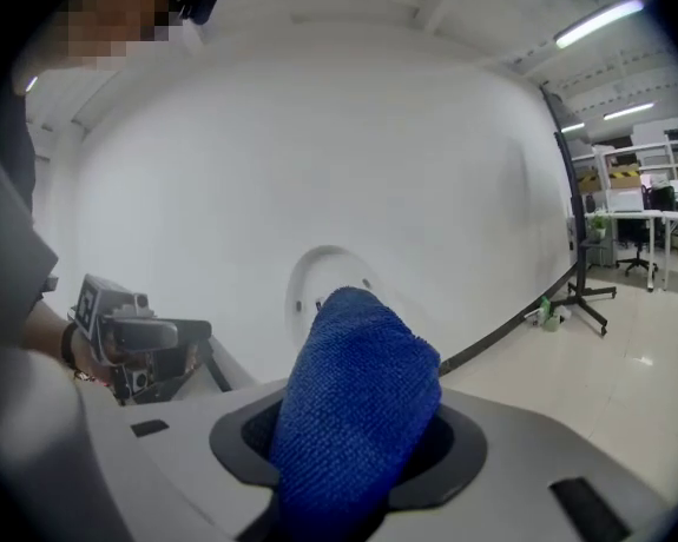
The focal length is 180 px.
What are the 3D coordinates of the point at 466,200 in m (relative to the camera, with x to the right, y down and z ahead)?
(0.797, -0.458, 0.943)

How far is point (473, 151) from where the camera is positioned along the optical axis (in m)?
0.929

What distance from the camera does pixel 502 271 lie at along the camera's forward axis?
104.1 centimetres

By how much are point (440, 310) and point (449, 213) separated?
590 millimetres

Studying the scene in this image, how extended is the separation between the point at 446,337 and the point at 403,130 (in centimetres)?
131.4

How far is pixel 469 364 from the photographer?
1027mm

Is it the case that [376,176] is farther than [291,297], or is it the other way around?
[376,176]

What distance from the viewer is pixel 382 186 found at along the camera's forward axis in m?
0.860

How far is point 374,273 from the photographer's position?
2.233 ft

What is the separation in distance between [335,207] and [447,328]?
994 mm

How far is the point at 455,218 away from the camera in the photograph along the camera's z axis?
3.086 ft

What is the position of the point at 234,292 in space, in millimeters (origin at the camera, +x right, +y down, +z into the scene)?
(-481, 95, 755)

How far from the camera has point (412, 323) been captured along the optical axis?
0.950 meters

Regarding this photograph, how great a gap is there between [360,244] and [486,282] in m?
0.962

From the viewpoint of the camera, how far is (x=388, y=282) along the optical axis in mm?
904

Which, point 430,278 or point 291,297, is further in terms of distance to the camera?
point 430,278

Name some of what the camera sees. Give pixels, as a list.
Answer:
- cloth [356,411]

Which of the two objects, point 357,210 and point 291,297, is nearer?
point 291,297
